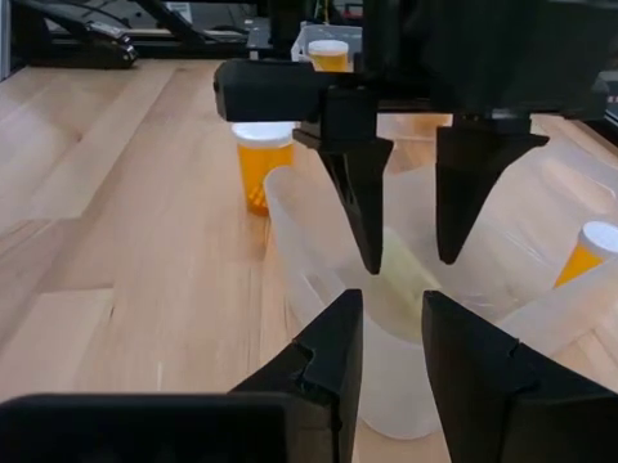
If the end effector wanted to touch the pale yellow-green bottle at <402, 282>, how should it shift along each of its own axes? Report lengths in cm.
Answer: You'd move 2.0 centimetres to the right, 7.4 centimetres down and 15.7 centimetres forward.
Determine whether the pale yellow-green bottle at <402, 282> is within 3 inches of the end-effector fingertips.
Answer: No.
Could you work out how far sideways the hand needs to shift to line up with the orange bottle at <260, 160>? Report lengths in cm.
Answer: About 7.9 centimetres to the left.
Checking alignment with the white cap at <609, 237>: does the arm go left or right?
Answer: Easy: right.
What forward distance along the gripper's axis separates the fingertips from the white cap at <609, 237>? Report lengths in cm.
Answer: Approx. 11.4 centimetres.
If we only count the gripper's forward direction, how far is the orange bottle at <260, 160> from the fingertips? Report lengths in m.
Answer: Approximately 0.201 metres.
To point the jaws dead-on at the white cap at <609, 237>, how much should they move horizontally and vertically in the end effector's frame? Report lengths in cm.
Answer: To line the gripper up with the white cap at <609, 237> in its own frame, it should move 12.6 centimetres to the right and 2.5 centimetres down.
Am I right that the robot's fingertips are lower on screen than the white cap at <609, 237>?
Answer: Yes.
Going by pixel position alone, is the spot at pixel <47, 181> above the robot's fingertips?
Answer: Yes.
